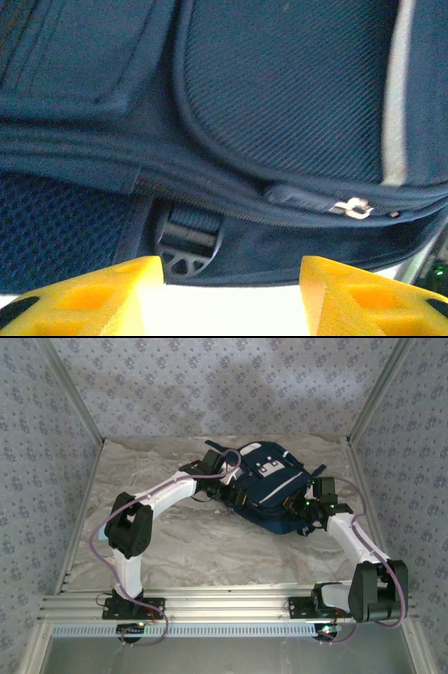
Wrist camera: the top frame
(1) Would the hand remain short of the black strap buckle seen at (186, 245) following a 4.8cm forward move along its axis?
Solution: No
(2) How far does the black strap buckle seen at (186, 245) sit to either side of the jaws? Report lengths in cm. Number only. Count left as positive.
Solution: +2.0
